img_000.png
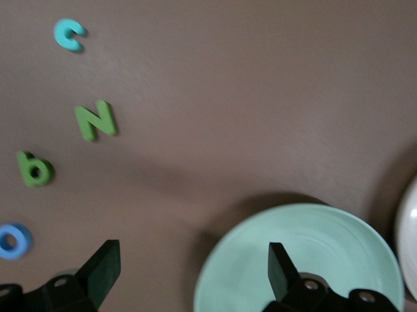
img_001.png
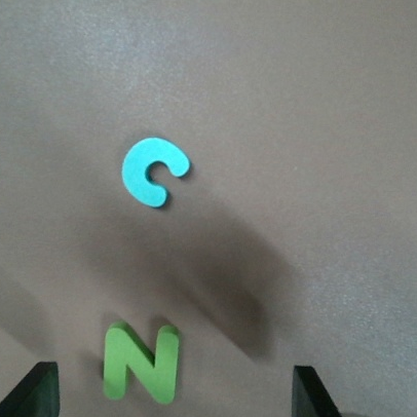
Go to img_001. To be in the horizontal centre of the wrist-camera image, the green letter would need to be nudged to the right.
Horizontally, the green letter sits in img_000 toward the left.
